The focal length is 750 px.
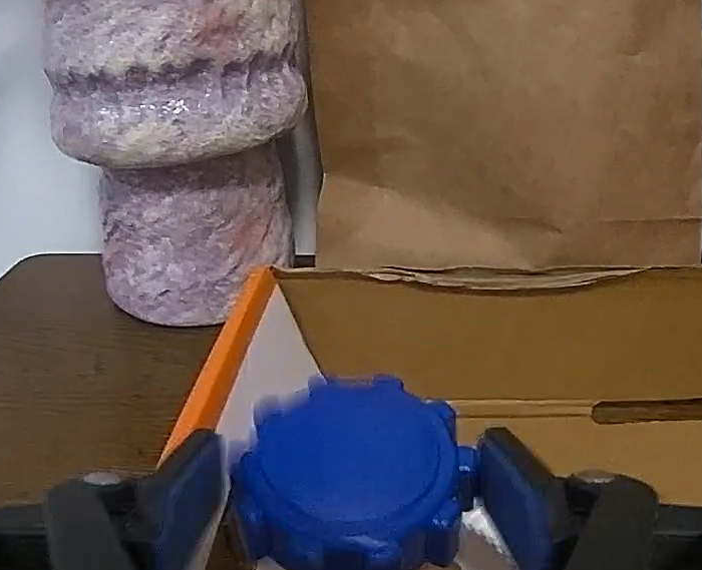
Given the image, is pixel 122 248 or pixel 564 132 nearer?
pixel 564 132

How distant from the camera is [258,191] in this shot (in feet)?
1.252

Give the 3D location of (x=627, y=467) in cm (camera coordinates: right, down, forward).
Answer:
(10.7, 7.1, 27.1)

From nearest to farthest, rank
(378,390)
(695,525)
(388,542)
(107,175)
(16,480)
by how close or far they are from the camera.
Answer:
(695,525), (388,542), (378,390), (16,480), (107,175)

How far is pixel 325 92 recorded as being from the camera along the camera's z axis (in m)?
0.384

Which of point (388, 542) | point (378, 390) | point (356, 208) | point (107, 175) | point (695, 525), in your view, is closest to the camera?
point (695, 525)

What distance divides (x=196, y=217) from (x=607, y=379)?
0.680 feet

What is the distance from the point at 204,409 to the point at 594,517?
5.26 inches

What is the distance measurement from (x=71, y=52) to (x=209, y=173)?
0.294ft

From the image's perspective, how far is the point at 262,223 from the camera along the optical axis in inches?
15.22

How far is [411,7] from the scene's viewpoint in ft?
1.146

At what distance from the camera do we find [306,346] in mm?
297

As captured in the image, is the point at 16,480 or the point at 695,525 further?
the point at 16,480

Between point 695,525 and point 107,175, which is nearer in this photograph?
point 695,525

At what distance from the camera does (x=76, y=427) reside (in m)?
0.314

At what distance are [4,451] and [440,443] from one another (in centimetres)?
23.3

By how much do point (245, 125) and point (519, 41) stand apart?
5.36 inches

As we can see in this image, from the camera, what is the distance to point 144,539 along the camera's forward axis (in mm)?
101

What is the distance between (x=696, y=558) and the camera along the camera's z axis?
95 millimetres

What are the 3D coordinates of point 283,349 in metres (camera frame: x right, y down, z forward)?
(-0.025, 0.024, 0.274)

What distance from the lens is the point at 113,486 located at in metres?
0.106

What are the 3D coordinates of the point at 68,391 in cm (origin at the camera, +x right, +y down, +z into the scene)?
(-13.6, 5.2, 34.0)
